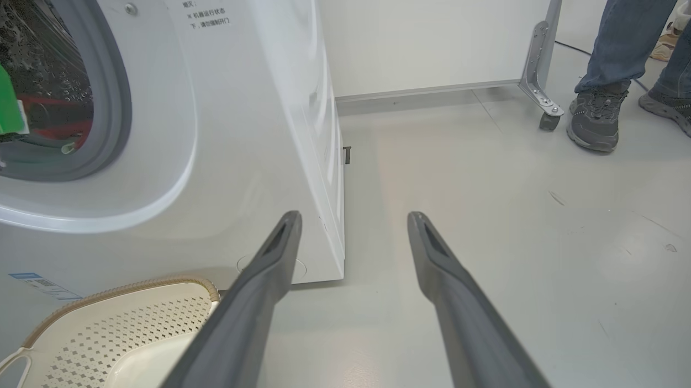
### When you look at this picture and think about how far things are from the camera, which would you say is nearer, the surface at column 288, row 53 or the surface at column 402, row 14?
The surface at column 288, row 53.

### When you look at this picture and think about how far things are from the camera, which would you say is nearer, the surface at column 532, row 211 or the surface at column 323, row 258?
The surface at column 323, row 258.

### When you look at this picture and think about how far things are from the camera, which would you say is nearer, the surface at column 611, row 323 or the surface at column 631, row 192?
The surface at column 611, row 323.

